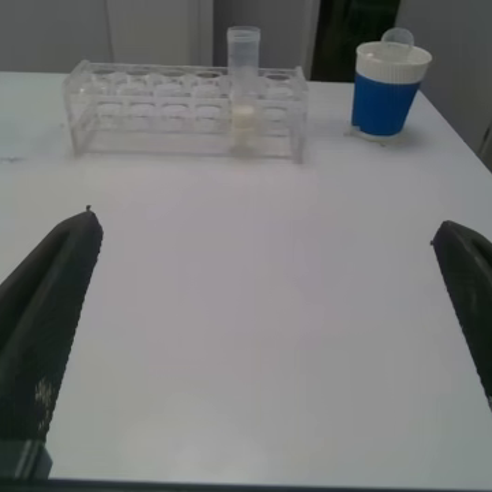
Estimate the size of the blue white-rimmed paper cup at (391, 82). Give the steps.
Physical span ≈ 9.9 cm
Endpoints: (387, 138), (395, 43)
Apparent span = sqrt((395 - 387)^2 + (138 - 43)^2) = 95 px
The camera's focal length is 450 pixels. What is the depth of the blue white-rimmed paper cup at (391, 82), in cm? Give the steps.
Depth = focal length * physical span / apparent span = 450 * 9.9 / 95 = 46.9 cm
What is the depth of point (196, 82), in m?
0.466
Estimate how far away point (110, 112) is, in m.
0.464
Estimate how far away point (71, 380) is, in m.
0.258
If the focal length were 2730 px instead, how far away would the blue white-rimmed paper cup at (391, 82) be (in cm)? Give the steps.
Depth = focal length * physical span / apparent span = 2730 * 9.9 / 95 = 284.5 cm
